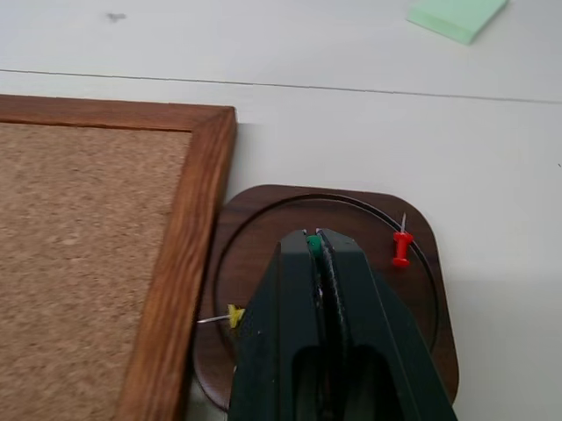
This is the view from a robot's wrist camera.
the red pushpin at x=401, y=246 ↔ the spot at pixel x=298, y=194 distance ... 49 mm
line length the spot at pixel x=245, y=75 to the spot at pixel x=319, y=277 ... 174 mm
the spot at pixel x=129, y=198 ↔ the spot at pixel x=96, y=167 distance ... 26 mm
depth at the red pushpin at x=401, y=246 ... 140 mm
the spot at pixel x=298, y=194 depth estimate ... 153 mm
nearer of the spot at pixel x=96, y=167 and the spot at pixel x=319, y=277 ... the spot at pixel x=319, y=277
Distance (the spot at pixel x=268, y=220, the spot at pixel x=179, y=303) ... 49 mm
lens-to-spot at pixel x=129, y=198 distance ... 149 mm
